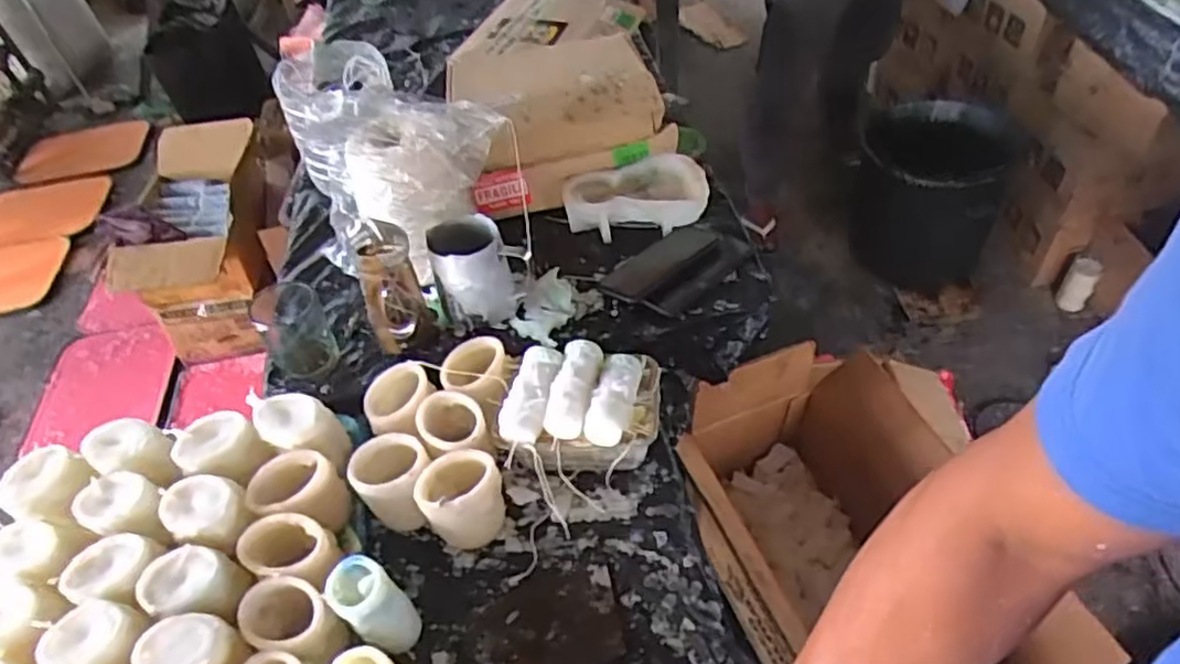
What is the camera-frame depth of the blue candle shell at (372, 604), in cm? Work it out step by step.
Edge pixels: (335, 566), (413, 646)
True size across the line of sight ≈ 9.8 cm
Apparent size = √((413 - 335)² + (646 - 566)²) = 112 px
Focal length ≈ 740 px
Distance from the camera = focal length · true size / apparent size = 740 · 9.8 / 112 = 64.8 cm
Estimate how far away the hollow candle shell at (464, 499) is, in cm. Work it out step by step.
Edge pixels: (459, 450), (459, 549)
True size across the line of sight ≈ 9.7 cm
Apparent size = 549 - 450 = 99 px
Distance from the camera = focal length · true size / apparent size = 740 · 9.7 / 99 = 72.5 cm
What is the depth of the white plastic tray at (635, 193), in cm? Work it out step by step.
Edge pixels: (567, 219), (708, 183)
True size across the line of sight ≈ 18.9 cm
Apparent size = √((708 - 567)² + (219 - 183)²) = 146 px
Distance from the camera = focal length · true size / apparent size = 740 · 18.9 / 146 = 95.8 cm
